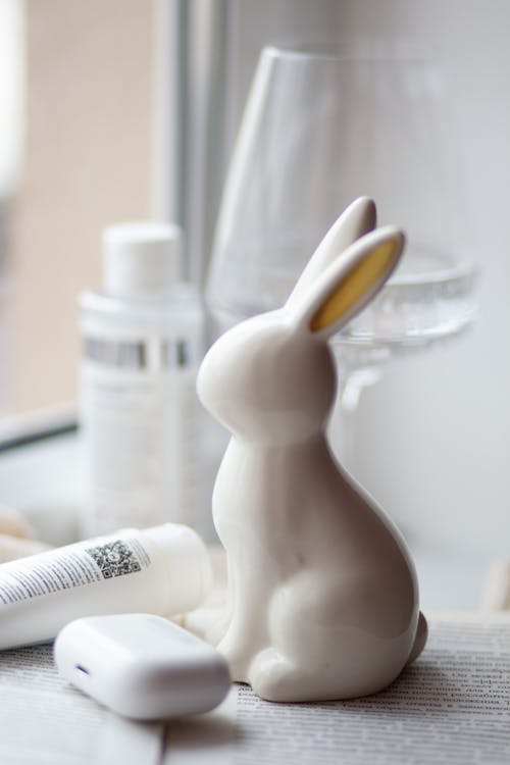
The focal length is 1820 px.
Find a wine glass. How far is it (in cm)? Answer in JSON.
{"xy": [336, 165], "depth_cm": 71.8}
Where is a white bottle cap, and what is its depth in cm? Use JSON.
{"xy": [183, 566], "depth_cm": 58.5}
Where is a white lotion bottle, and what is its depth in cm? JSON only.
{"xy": [141, 385], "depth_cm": 73.7}
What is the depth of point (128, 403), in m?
0.739
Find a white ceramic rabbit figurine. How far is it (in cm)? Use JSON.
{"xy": [304, 496], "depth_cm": 52.8}
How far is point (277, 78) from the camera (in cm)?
68.9
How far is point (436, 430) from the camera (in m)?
0.831
